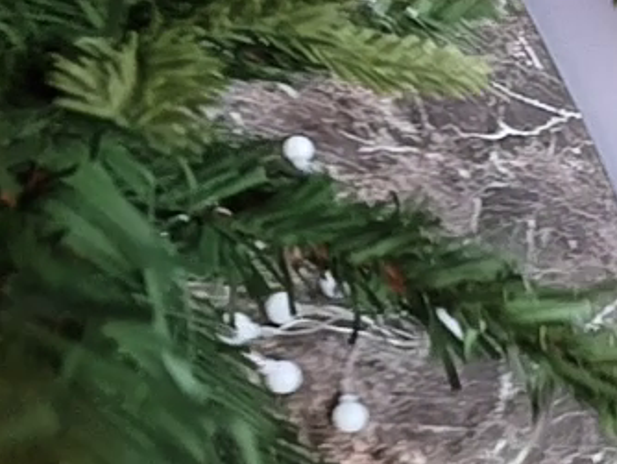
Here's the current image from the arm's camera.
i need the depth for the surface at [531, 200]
It's 45.5 centimeters away.
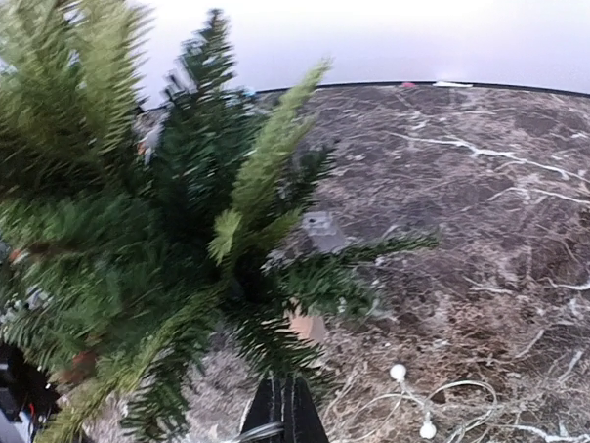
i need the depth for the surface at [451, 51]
It's 46.4 centimeters away.
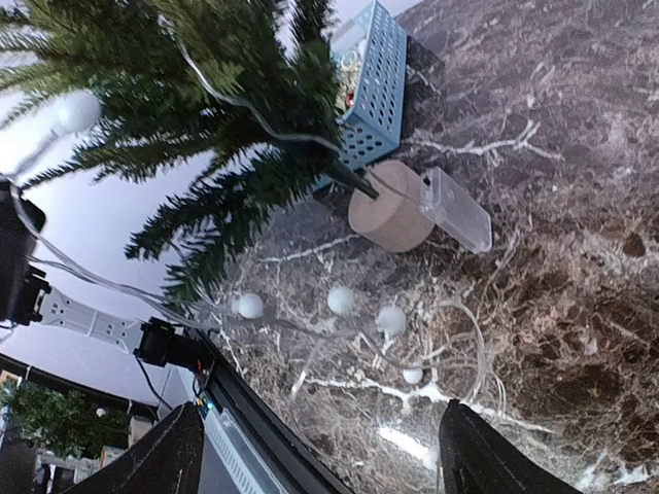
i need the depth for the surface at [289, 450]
It's 34.2 centimeters away.
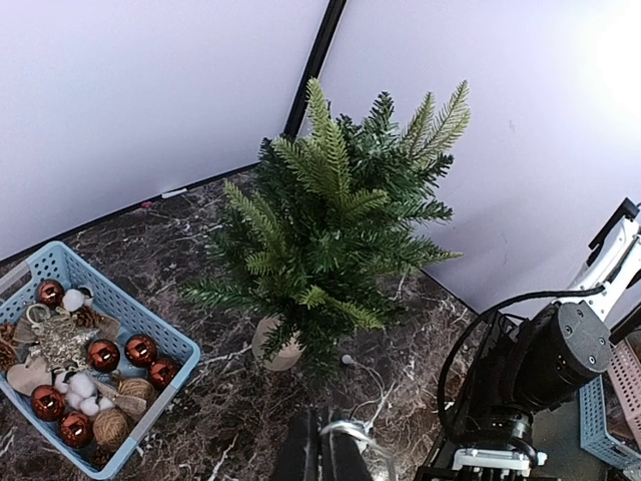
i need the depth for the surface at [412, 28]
It's 65.6 centimeters away.
